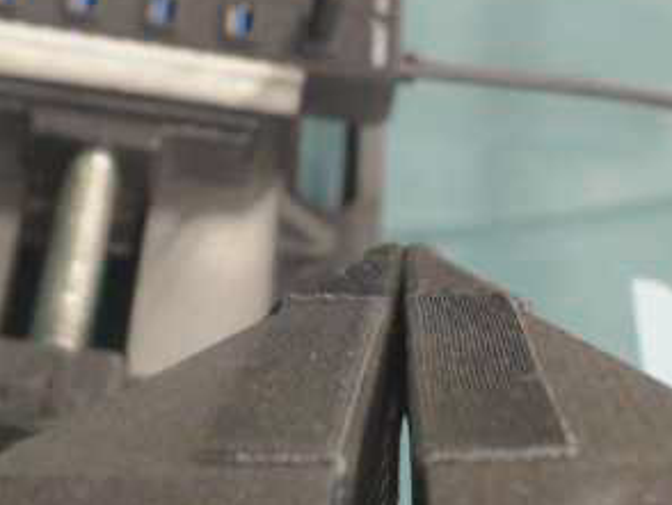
Camera distance of point (558, 163), in m? Roughly is fine. Answer: 0.46
What's the z-distance of point (595, 23) from the camera, in m? Roughly is fine. Answer: 0.50
quick check: point (149, 298) or point (634, 220) closer to cam? Answer: point (149, 298)
distance camera point (1, 190)
(in m) Roughly is fine. Answer: 0.38
which of point (565, 138) and point (30, 138) does the camera see from farther away Answer: point (565, 138)
Distance of point (149, 298) relative to point (30, 138), in m? Roughly is fine. Answer: 0.05
what's the real distance point (1, 190) to point (558, 163)
(in m) Roughly is fine. Answer: 0.17
